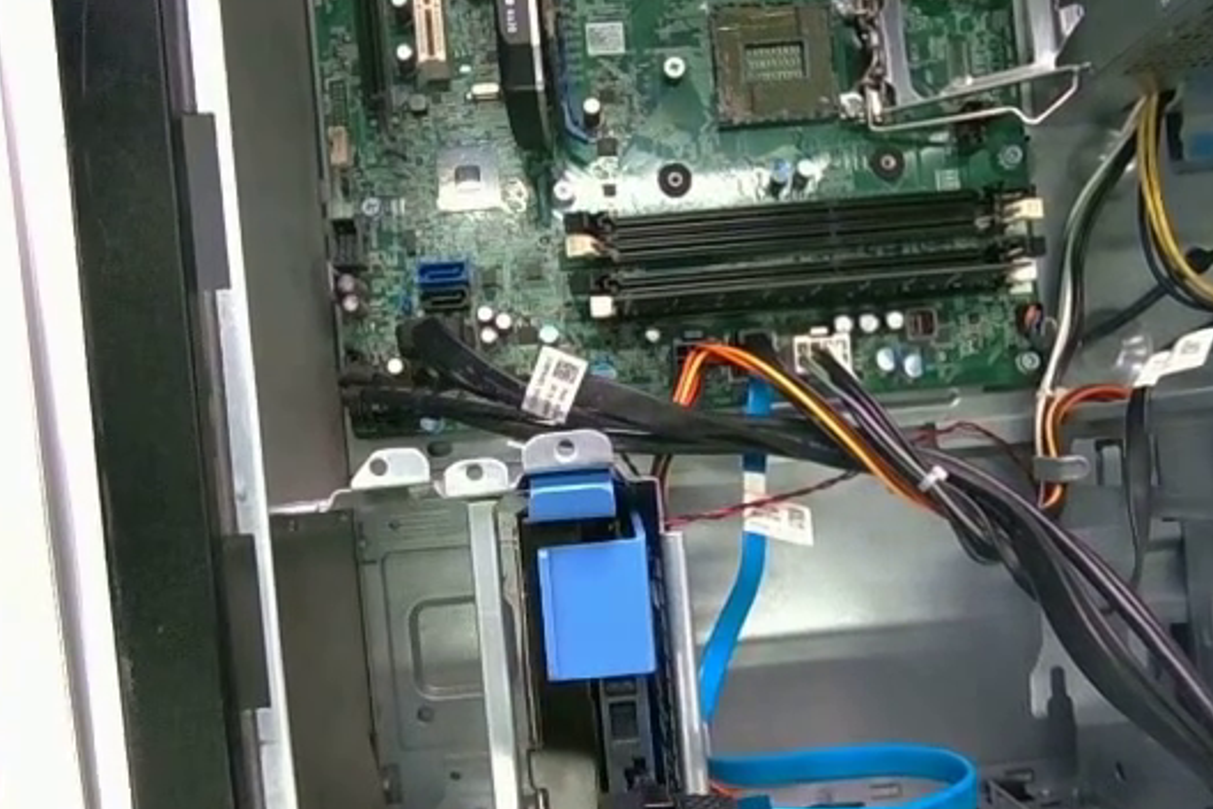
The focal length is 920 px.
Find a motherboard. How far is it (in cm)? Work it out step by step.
Pixel: (605, 148)
Edges: (325, 159), (1028, 159)
Size in the image = 1028 − 325 = 703 px
Physical size ≈ 24.5 cm
Depth = focal length × physical size ÷ size in the image = 920 × 24.5 ÷ 703 = 32.1 cm
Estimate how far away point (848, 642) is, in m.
0.339
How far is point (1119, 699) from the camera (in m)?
0.216
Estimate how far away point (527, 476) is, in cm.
17.7
